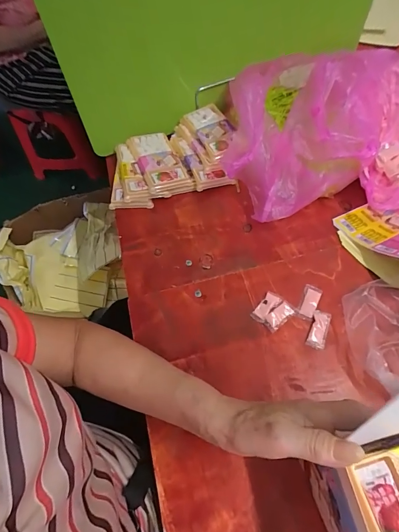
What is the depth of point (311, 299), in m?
0.48
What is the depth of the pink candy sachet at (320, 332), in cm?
45.7
